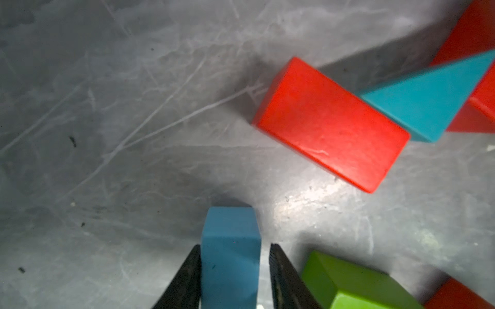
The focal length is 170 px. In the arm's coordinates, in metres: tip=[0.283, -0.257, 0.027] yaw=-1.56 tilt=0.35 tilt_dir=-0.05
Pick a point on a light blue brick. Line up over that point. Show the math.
Light blue brick: pixel (230, 254)
Going straight down, the gripper lands at: (242, 252)
Offset right in the image ≈ -0.006 m
Offset up in the image ≈ 0.012 m
Image right, in the arm's axes = (cos(yaw), sin(yaw)) = (cos(-1.56), sin(-1.56)) = (0.011, -1.000)
Image up, in the arm's axes = (-sin(yaw), cos(yaw)) = (1.000, 0.011)
Move = offset right × image right + offset up × image up = -0.006 × (0.011, -1.000) + 0.012 × (1.000, 0.011) = (0.012, 0.006) m
New position = tip + move = (0.283, -0.257) + (0.012, 0.006) = (0.295, -0.251) m
Length of the move = √(0.012² + 0.006²) = 0.013 m
Already lined up (within 0.02 m)? 0.013 < 0.02, so yes
